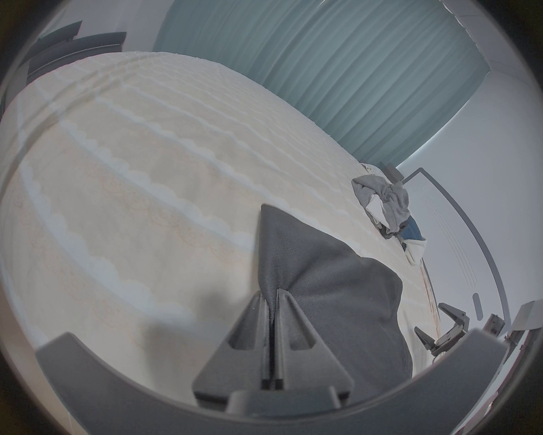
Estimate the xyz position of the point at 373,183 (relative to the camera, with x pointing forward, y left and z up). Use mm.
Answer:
(433, -354, 117)

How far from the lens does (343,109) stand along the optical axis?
3.677ft

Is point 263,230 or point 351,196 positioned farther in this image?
point 351,196

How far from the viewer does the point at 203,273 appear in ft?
0.32

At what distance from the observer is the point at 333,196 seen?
305mm

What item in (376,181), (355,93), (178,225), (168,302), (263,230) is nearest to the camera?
(168,302)

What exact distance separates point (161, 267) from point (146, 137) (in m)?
0.15

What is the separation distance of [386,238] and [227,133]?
51.8 cm

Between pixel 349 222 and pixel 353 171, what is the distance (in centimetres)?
52.1

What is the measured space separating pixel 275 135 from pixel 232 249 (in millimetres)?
304

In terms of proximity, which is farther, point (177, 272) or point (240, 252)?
point (240, 252)

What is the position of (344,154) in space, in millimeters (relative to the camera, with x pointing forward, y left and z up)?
(860, -483, 413)

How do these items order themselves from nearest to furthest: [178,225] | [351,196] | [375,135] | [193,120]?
[178,225] → [193,120] → [351,196] → [375,135]

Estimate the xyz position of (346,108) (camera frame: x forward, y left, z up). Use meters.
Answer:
(1.102, -0.728, 1.037)

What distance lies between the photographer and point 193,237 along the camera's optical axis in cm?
10.7

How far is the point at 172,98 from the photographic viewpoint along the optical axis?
0.19 metres

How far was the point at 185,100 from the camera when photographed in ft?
0.69

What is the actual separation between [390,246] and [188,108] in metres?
0.65

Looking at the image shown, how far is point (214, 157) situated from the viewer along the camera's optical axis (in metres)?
0.17

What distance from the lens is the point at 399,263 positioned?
0.38 meters

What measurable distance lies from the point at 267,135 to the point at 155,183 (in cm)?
25.9

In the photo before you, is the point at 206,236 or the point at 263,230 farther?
the point at 263,230

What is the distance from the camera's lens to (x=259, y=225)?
150 mm
